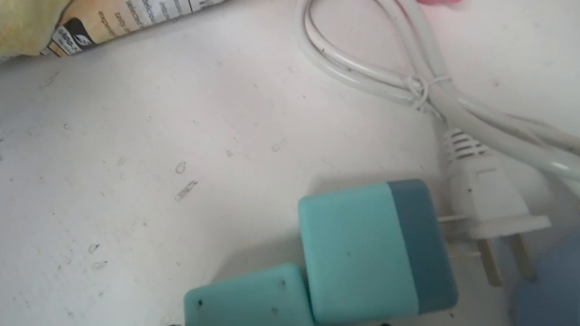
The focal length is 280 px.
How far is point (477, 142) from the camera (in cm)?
11.5
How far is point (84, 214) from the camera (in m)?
0.124
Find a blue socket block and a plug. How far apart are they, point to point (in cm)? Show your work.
Blue socket block: pixel (378, 269), depth ≈ 8.9 cm
Plug: pixel (488, 203), depth ≈ 10.8 cm
Offset in the image plane ≈ 5.3 cm
Depth offset = 10.8 - 8.9 = 1.9 cm
Straight-line distance = √(offset in the image plane² + depth offset²) = √(5.3² + 1.9²) = 5.6 cm
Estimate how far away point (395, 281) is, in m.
0.087
